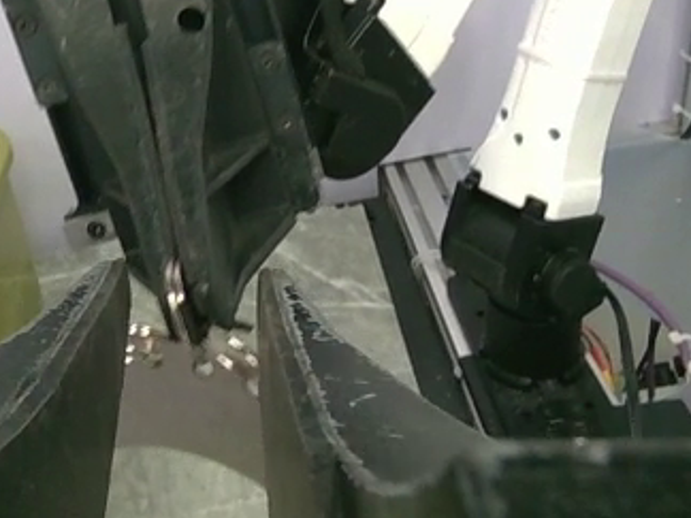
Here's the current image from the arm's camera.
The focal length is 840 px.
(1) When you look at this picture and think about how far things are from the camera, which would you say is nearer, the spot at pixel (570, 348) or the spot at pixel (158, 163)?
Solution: The spot at pixel (158, 163).
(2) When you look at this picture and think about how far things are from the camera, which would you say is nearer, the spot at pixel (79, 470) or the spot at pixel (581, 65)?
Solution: The spot at pixel (79, 470).
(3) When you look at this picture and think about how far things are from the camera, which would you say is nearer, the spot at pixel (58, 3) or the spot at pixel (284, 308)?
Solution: The spot at pixel (284, 308).
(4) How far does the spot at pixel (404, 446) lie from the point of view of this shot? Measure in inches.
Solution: ~3.0 inches.
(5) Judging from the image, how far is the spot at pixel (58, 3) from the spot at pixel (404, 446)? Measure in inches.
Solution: ~6.5 inches.
